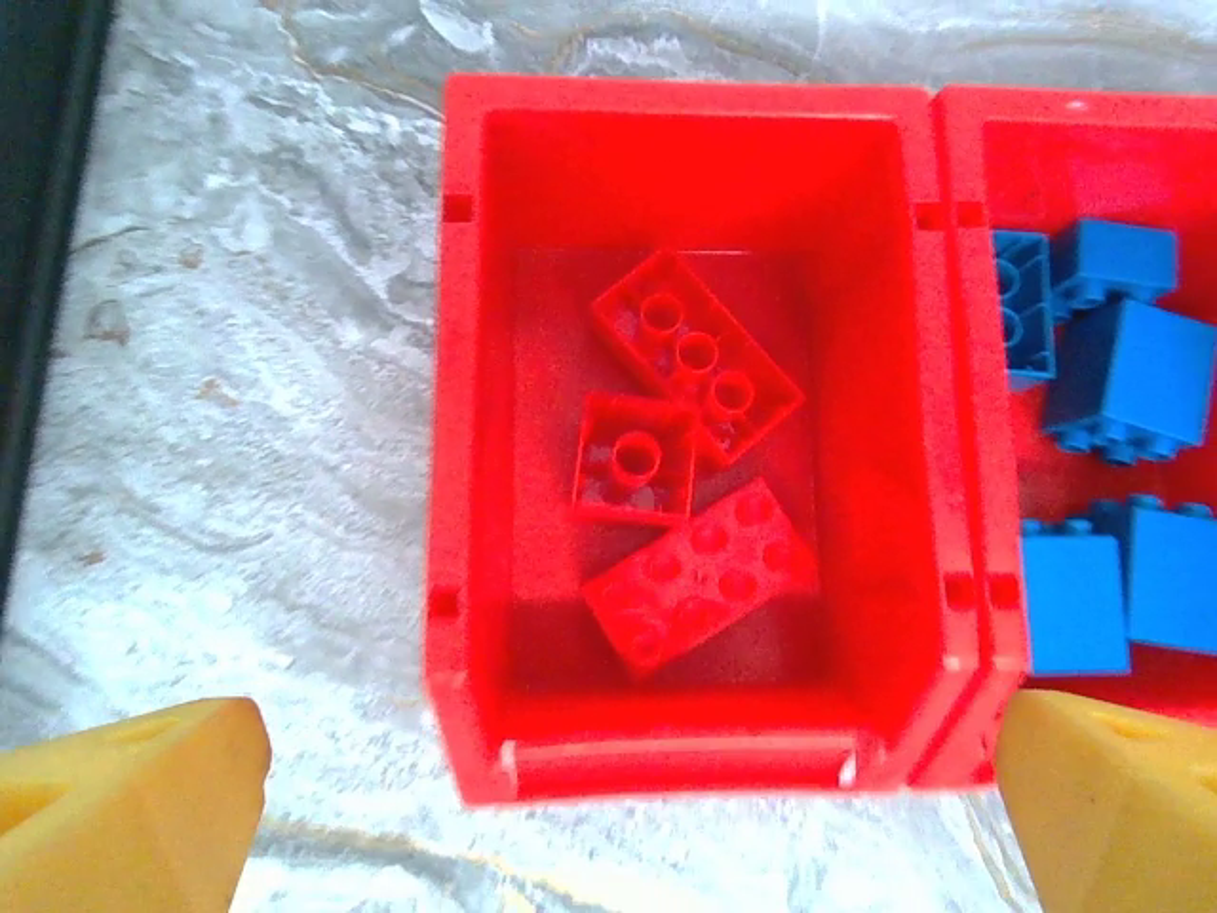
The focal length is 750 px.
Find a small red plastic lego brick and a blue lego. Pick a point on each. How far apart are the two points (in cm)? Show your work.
Small red plastic lego brick: pixel (736, 556), depth ~ 22.0 cm
Blue lego: pixel (1071, 565), depth ~ 21.2 cm
Offset across the image ~ 9.5 cm
Depth offset = 22.0 - 21.2 = 0.8 cm
Total distance = sqrt(offset across the image**2 + depth offset**2) = sqrt(9.5**2 + 0.8**2) = 9.5 cm
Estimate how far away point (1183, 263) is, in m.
0.242
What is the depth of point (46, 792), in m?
0.070
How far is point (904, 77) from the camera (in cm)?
27.2
